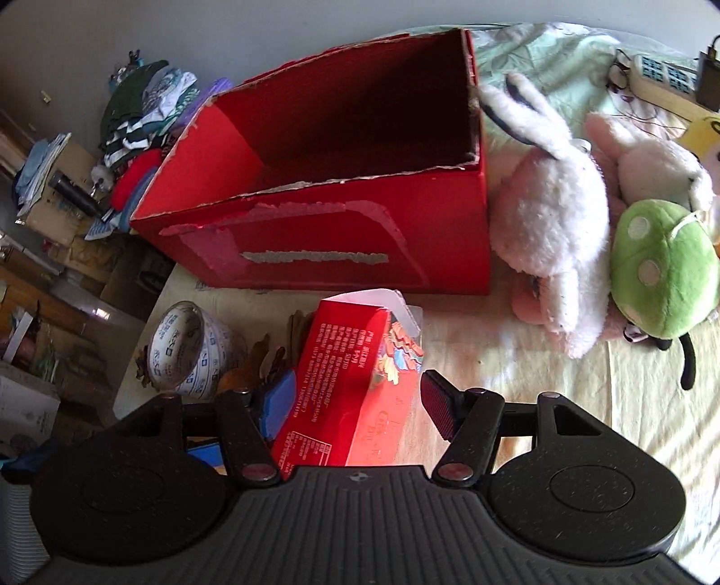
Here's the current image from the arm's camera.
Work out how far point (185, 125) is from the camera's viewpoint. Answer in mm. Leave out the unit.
570
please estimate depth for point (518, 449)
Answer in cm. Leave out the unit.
18.4
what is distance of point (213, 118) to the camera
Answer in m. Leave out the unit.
0.333
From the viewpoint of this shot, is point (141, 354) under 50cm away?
yes
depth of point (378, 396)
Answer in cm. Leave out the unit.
17.4
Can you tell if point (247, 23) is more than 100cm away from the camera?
no
